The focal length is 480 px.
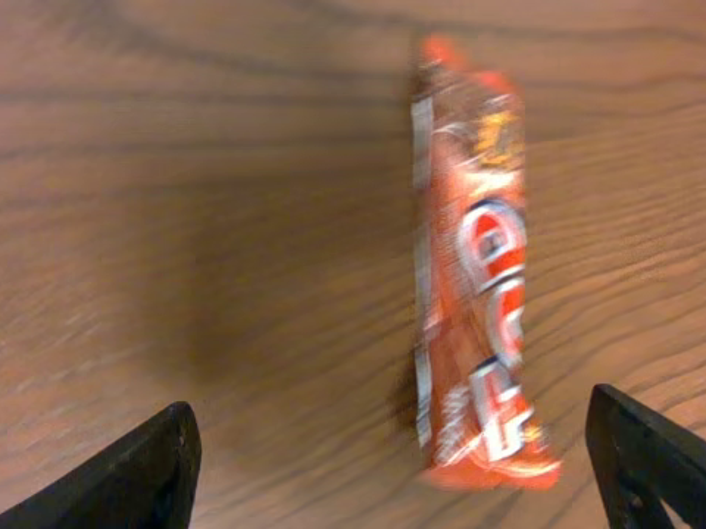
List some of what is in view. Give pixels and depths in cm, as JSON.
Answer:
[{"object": "orange foil-wrapped snack bar", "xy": [480, 279], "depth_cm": 17.0}]

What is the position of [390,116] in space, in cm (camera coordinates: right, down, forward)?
(1.6, -6.3, 20.4)

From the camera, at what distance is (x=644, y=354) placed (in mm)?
214

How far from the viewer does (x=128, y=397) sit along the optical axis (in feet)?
0.52

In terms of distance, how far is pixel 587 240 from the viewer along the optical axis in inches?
8.57

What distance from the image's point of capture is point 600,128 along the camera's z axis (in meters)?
0.23

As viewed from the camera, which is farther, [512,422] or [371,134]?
[371,134]

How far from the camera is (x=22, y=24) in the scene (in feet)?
0.56

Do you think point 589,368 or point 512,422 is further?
point 589,368

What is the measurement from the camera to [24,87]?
16.8cm

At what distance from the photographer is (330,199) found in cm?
18.9

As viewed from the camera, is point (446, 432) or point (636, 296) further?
point (636, 296)

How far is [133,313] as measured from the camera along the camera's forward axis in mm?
164

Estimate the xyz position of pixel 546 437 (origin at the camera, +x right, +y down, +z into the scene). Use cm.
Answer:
(8.1, 7.2, 19.4)

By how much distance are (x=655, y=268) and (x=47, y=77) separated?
0.27 meters

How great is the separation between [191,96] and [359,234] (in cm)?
8.2

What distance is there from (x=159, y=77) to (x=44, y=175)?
0.175ft

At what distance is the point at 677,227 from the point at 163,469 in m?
0.26
